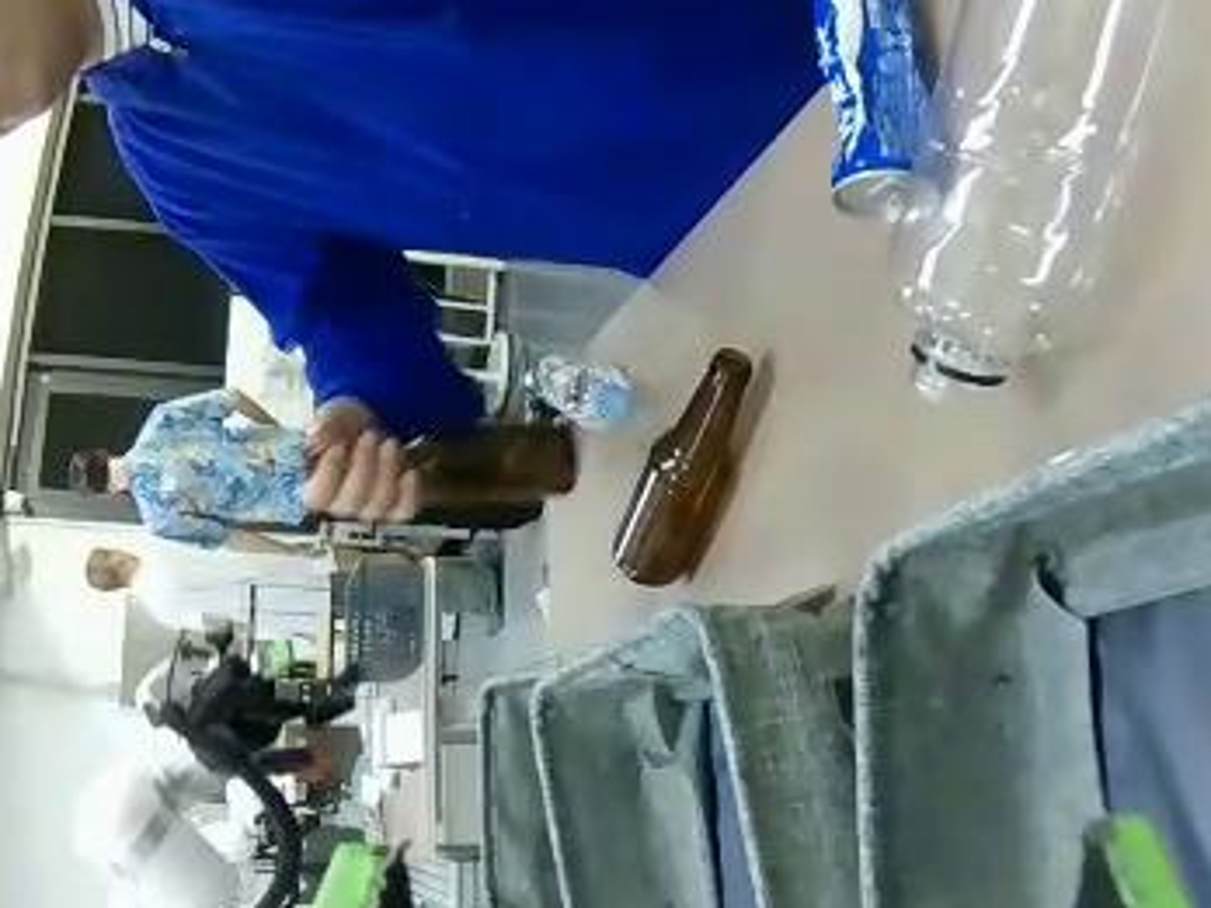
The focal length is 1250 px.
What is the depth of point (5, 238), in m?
4.88
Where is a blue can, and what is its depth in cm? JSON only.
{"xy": [864, 1], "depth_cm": 58.9}
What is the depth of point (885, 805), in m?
0.46
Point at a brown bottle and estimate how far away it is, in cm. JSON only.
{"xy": [669, 523], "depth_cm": 83.3}
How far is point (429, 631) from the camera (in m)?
2.59
